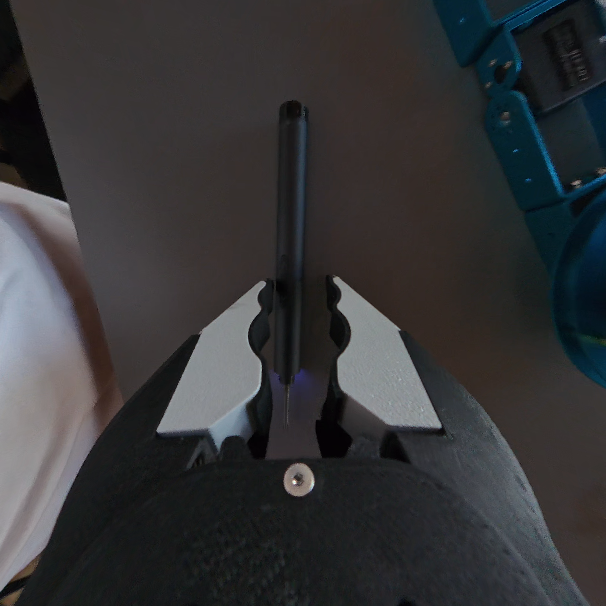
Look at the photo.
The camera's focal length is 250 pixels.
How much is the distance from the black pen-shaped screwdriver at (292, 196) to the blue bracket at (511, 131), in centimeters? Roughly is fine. around 12 centimeters
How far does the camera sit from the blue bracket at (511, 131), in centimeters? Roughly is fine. around 14 centimeters
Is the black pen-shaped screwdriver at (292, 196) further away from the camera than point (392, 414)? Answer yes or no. yes
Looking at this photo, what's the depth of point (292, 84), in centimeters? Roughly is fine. around 15 centimeters
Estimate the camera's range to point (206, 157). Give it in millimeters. around 155 millimeters
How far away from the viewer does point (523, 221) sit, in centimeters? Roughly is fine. around 15 centimeters
